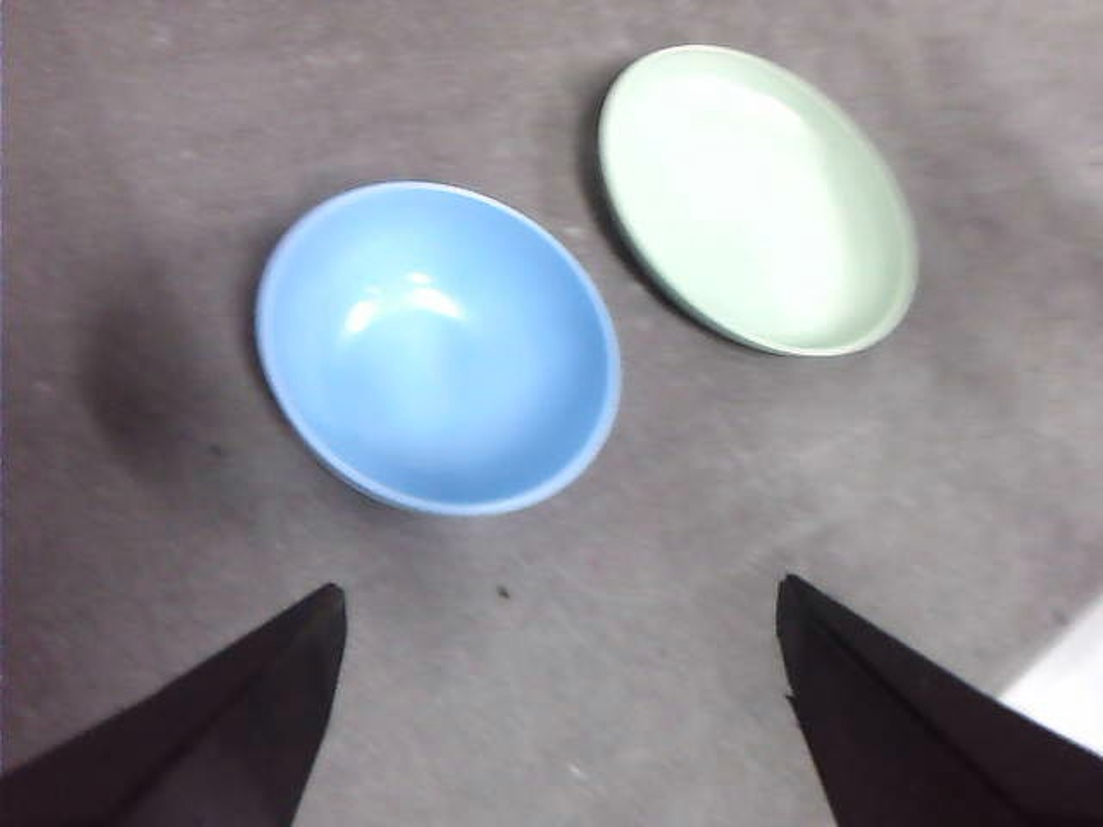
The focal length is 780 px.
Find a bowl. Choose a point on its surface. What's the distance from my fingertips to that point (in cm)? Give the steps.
Where the fingertips would meet: pixel (570, 602), depth ≈ 12.3 cm
Bowl: pixel (440, 345), depth ≈ 34.0 cm
Forward = object depth − fingertip depth = 34.0 − 12.3 = 21.7 cm
Right of the fingertips ≈ -5.5 cm
Down from the fingertips ≈ -6.0 cm
Distance = √(forward² + right² + down²) = √(21.7² + (-5.5)² + (-6.0)²) = 23.2 cm
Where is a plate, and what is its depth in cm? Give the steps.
Position in the image: (759, 197)
Edge pixels: (622, 72), (885, 335)
Size in pixels = √((885 − 622)² + (335 − 72)²) = 372 px
Actual size ≈ 20.5 cm
Distance = focal length × actual size ÷ size in pixels = 780 × 20.5 ÷ 372 = 43.0 cm
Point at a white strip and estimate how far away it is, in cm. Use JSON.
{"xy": [1060, 681], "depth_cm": 42.1}
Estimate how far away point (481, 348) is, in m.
0.34
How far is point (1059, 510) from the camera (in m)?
0.47
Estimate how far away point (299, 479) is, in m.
0.31
